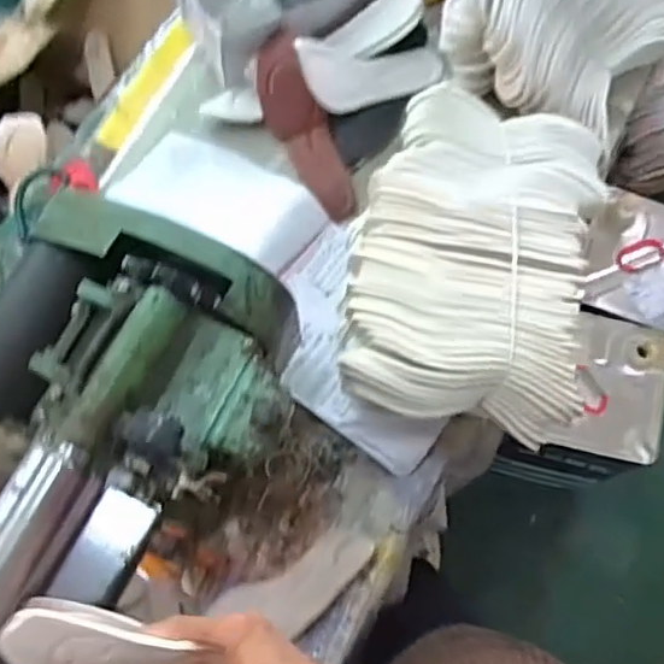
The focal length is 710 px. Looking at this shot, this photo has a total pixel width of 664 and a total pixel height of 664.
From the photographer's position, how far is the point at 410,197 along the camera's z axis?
0.759 m

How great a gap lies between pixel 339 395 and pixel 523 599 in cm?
83.0

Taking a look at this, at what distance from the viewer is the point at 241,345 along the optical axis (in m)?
0.584

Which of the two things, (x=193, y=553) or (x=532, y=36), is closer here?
(x=193, y=553)

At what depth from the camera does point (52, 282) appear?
2.090 feet

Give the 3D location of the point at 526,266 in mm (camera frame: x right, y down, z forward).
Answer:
(196, -64, 727)

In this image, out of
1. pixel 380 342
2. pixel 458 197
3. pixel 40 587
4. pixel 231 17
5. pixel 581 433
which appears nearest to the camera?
pixel 40 587

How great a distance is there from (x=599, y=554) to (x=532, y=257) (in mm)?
895

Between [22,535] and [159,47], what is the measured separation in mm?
709

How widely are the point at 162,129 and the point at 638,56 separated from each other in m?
0.610

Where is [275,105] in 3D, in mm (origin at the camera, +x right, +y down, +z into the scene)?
(-71, -277, 895)

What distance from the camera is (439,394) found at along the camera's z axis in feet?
2.270

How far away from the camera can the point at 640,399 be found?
1.183m

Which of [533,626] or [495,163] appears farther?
[533,626]

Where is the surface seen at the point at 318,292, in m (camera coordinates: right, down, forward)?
(-0.016, -0.045, 0.835)

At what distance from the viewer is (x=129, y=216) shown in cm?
63.5

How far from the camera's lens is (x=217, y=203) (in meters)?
0.927

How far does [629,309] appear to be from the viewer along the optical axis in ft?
4.076

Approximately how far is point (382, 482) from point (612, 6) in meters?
0.626

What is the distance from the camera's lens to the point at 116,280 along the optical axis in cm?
57.5

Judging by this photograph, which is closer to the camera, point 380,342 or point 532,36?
point 380,342

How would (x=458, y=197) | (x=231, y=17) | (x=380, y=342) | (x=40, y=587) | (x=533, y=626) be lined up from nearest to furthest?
(x=40, y=587)
(x=380, y=342)
(x=458, y=197)
(x=231, y=17)
(x=533, y=626)

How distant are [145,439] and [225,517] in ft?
1.041
